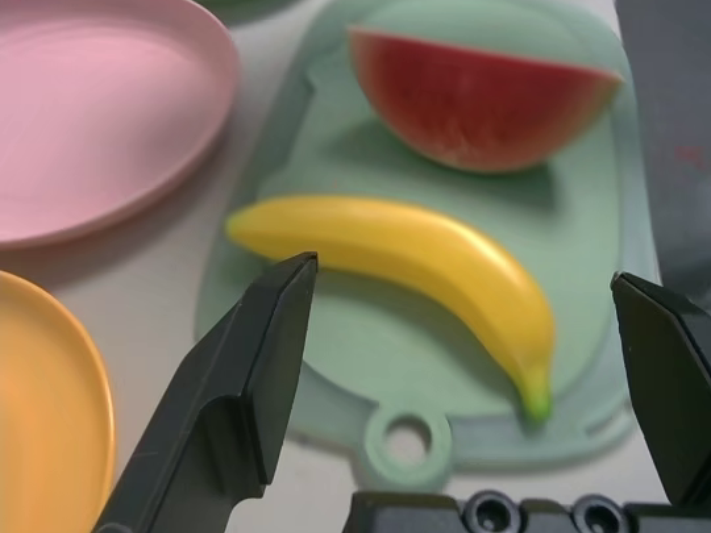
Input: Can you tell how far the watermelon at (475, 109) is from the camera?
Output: 27.0 cm, roughly.
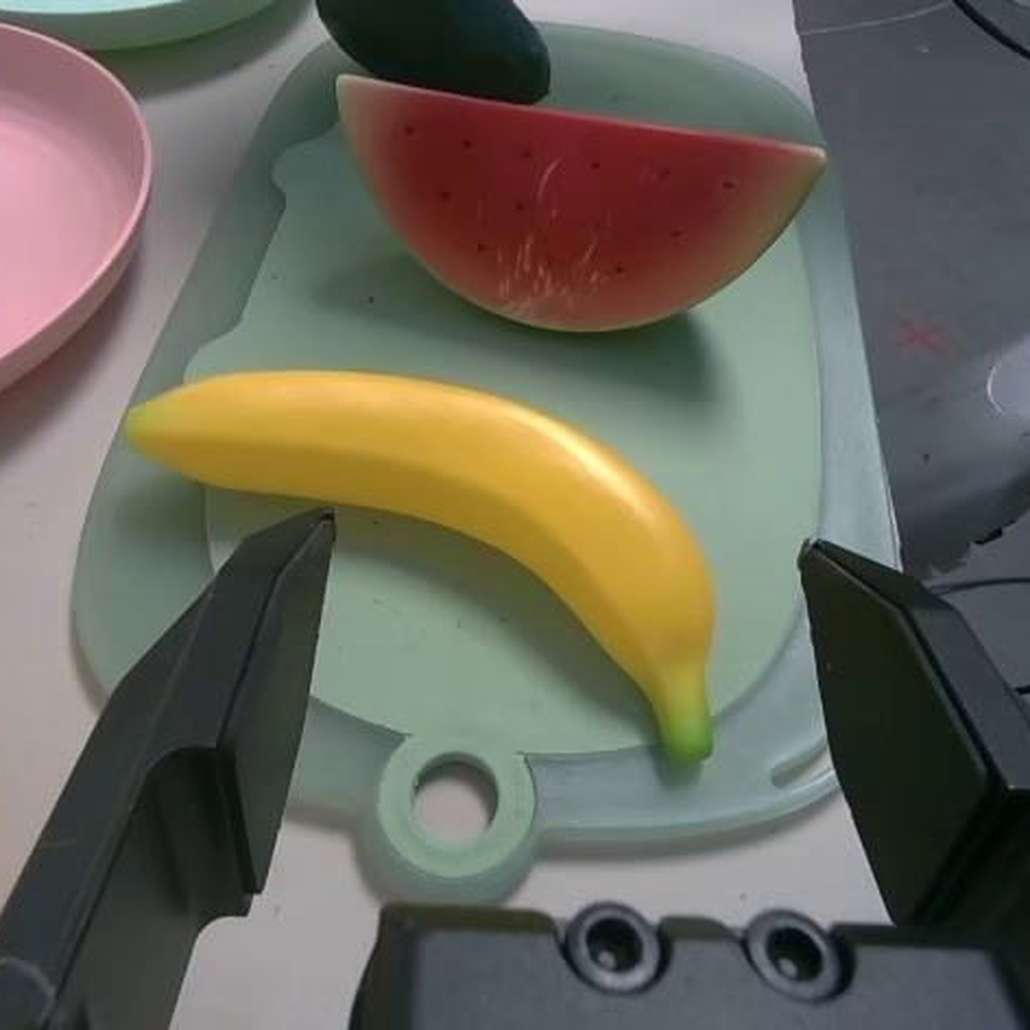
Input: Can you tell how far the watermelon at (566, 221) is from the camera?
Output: 25.5 cm, roughly.
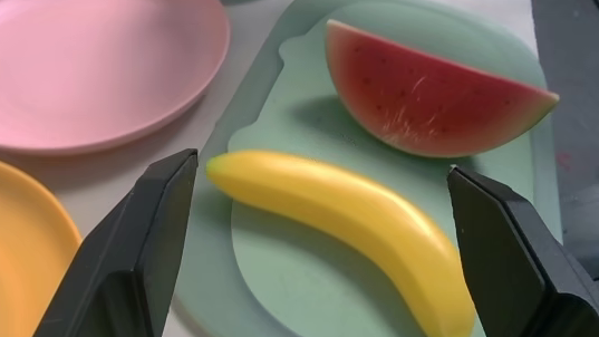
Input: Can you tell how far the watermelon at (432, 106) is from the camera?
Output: 27.0 cm, roughly.
